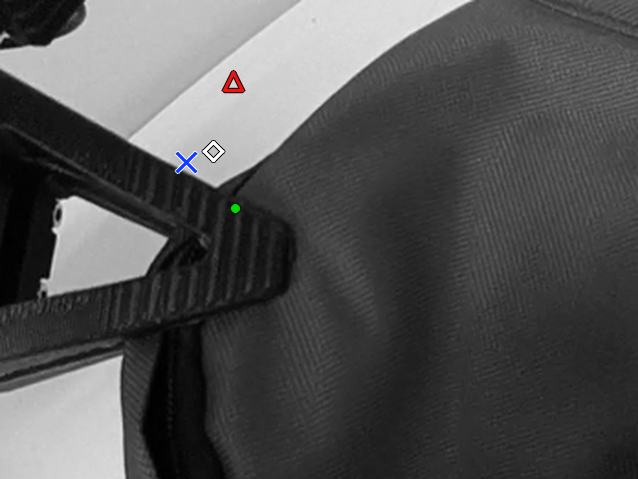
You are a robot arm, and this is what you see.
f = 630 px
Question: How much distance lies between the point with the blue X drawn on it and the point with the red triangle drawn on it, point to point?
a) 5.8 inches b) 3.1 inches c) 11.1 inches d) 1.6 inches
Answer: b)

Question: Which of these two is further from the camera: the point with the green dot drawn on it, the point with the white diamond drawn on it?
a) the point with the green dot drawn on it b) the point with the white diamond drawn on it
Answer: b)

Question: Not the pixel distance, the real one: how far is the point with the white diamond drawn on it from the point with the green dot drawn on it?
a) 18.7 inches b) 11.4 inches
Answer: b)

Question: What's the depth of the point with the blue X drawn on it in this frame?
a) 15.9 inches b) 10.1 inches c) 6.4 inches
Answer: a)

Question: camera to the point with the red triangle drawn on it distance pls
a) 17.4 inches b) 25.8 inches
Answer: a)

